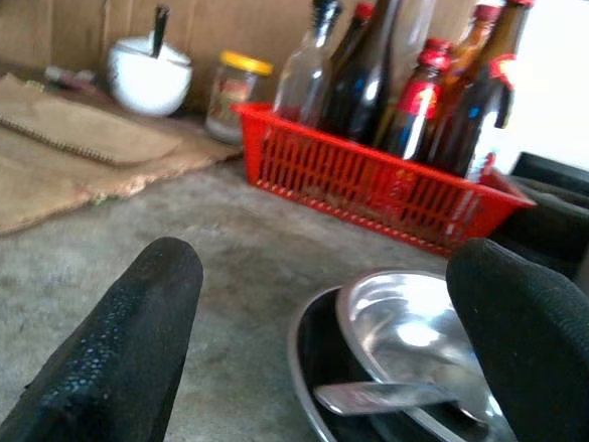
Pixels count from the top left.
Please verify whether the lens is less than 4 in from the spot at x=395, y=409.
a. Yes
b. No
b
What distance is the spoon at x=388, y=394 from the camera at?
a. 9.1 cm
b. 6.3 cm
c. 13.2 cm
c
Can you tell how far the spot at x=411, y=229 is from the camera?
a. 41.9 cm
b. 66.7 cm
a
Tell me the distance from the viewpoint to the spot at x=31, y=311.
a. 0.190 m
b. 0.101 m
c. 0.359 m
a
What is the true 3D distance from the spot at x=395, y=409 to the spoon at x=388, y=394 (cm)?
0.5 cm
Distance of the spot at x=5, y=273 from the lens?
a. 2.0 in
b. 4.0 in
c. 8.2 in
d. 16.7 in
c
